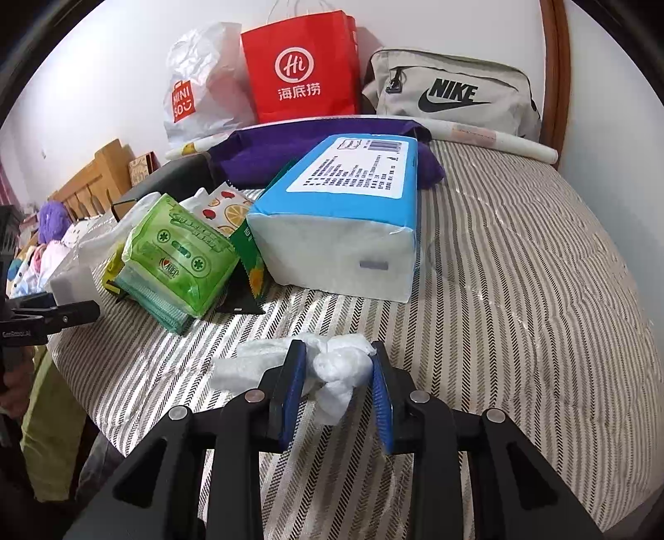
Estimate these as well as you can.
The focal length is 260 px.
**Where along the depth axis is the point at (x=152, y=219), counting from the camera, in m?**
about 0.130 meters

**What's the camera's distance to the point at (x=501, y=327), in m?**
about 0.130 meters

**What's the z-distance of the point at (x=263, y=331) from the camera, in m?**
about 0.145 meters

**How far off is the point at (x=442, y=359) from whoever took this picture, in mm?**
about 123 millimeters

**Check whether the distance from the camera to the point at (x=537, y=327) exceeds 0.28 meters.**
no

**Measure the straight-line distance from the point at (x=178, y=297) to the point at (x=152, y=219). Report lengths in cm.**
about 5.5 centimeters

